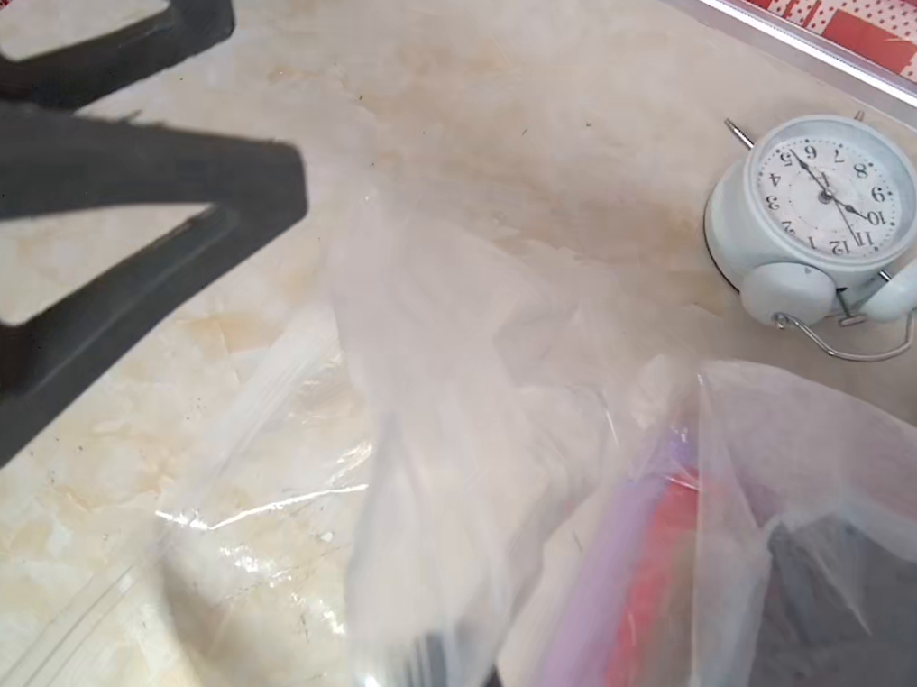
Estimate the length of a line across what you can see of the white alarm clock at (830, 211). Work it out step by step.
Actual size ≈ 13.9 cm
Edges: (800, 330), (855, 119)
Size in the image = √((855 - 800)² + (330 - 119)²) = 218 px
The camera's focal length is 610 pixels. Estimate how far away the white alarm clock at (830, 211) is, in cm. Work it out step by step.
Depth = focal length · actual size / size in the image = 610 · 13.9 / 218 = 38.9 cm
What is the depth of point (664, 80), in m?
0.476
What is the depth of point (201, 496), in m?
0.368
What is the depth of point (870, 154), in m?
0.384
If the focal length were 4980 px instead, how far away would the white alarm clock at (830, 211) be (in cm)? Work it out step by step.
Depth = focal length · actual size / size in the image = 4980 · 13.9 / 218 = 317.5 cm
